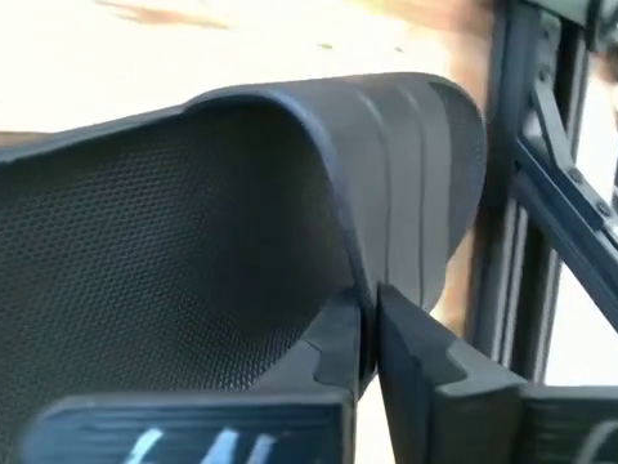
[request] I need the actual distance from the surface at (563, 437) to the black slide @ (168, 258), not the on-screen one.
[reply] around 10.2 centimetres
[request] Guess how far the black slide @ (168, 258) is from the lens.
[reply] around 11.6 centimetres
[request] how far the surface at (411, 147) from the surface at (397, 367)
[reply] around 7.8 centimetres
